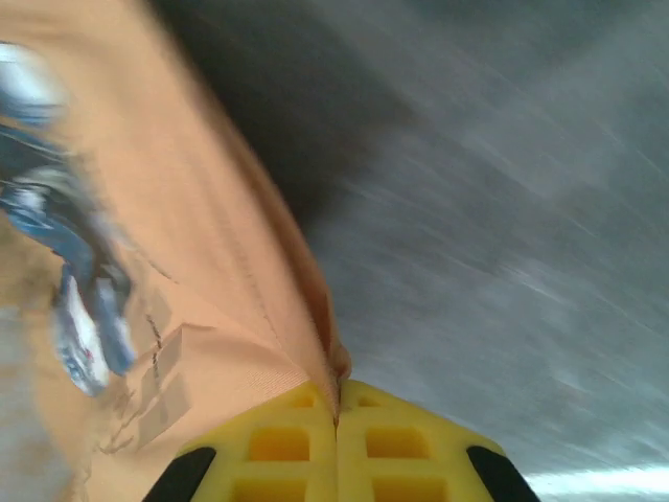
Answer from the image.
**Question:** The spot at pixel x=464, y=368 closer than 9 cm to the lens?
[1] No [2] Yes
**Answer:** 1

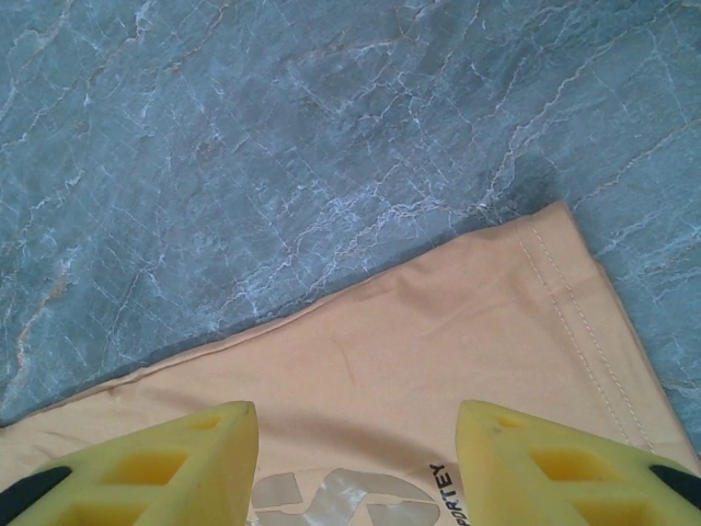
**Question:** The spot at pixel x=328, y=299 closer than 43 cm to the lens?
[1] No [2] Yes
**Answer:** 2

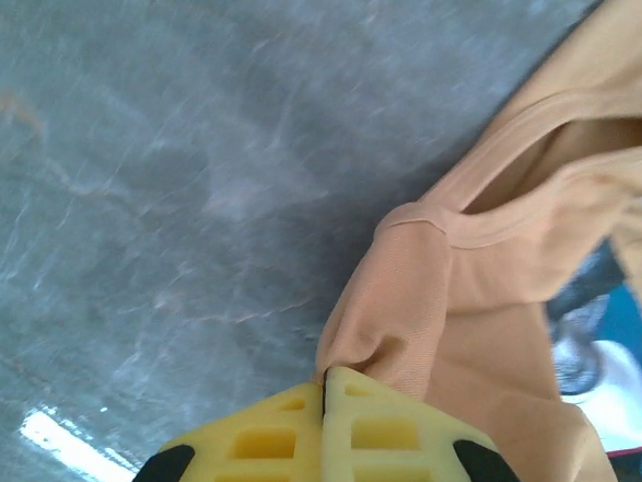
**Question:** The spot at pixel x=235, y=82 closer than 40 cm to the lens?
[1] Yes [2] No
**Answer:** 1

